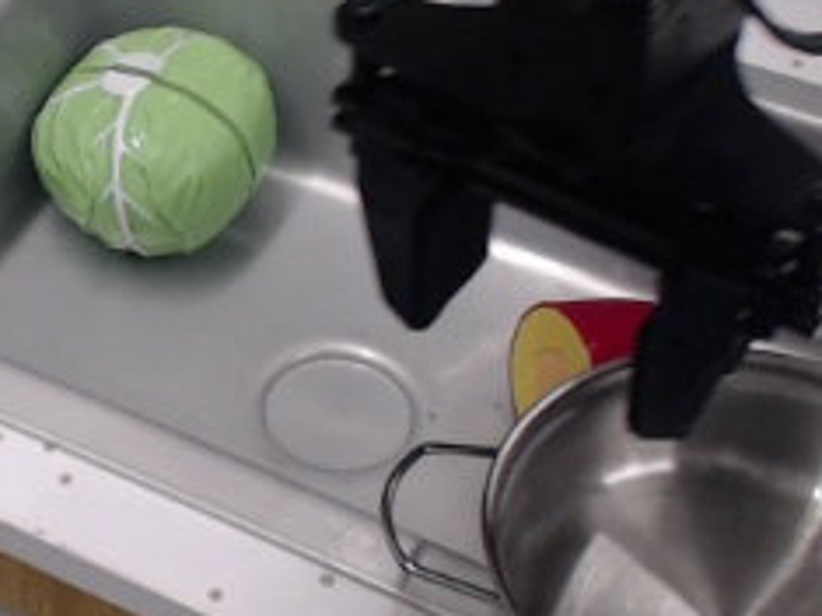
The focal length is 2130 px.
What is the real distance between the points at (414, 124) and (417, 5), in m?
0.023
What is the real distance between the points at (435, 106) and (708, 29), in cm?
5.4
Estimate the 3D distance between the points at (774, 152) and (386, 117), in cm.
7.2
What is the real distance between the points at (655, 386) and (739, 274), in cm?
3.5
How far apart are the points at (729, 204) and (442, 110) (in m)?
0.064
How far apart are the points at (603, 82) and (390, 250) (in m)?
0.074
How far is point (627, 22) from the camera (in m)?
0.348
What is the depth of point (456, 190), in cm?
42.4
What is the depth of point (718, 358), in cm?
38.0
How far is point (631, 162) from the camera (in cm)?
37.1
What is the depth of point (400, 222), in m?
0.414
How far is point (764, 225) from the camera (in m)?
0.373
